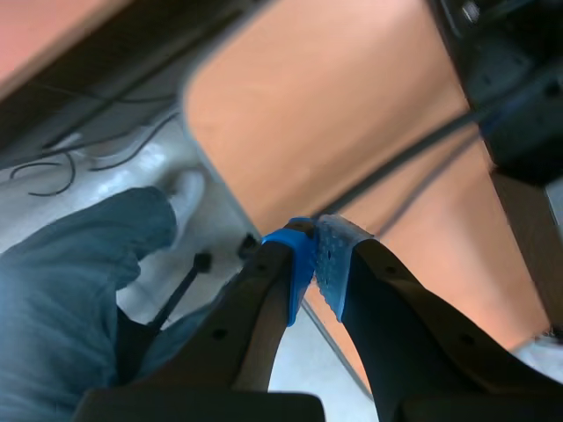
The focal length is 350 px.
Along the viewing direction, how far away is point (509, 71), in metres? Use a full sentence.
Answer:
The range from the camera to point (509, 71) is 0.311m.
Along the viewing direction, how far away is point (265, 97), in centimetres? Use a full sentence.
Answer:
Point (265, 97) lies at roughly 31.8cm from the camera.
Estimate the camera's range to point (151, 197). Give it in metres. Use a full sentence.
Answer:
The depth of point (151, 197) is 0.953m.
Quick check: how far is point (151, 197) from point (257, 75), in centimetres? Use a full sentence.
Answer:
Between point (151, 197) and point (257, 75), the distance is 72.9cm.
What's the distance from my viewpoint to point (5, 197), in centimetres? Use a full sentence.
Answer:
In this image, the depth of point (5, 197) is roughly 106.5cm.
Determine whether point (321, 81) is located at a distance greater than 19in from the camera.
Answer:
No
